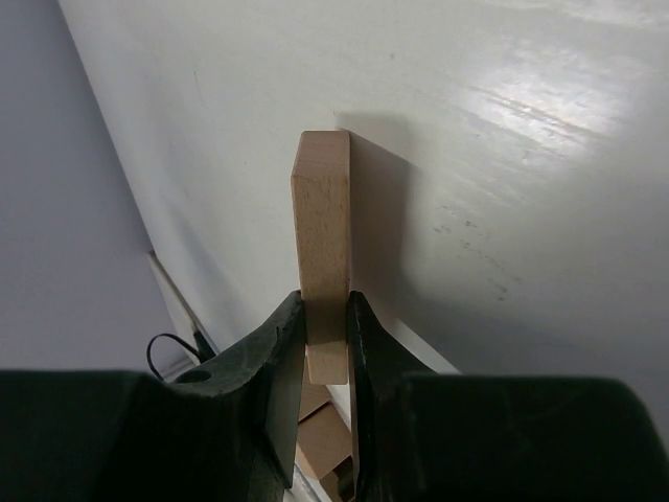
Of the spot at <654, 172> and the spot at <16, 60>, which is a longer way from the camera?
spot at <16, 60>

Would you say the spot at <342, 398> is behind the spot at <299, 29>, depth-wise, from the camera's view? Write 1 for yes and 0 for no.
1

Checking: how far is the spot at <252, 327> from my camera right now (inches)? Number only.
13.1

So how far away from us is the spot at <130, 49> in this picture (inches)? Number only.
11.1

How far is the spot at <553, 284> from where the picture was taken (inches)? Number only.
3.5

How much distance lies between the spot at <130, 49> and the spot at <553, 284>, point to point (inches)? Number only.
12.2

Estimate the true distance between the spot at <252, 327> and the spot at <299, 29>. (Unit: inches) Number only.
10.0

